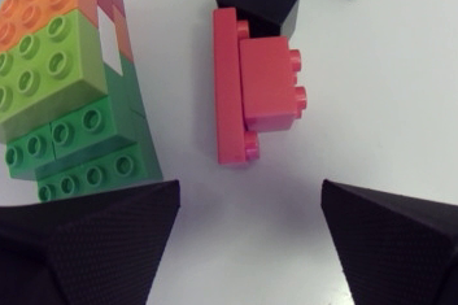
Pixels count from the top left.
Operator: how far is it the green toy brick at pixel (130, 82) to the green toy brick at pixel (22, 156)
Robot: Approx. 2.5in.
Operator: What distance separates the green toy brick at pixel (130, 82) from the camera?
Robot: Approx. 5.2in.
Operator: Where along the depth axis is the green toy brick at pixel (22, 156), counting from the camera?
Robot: Approx. 3.8in.
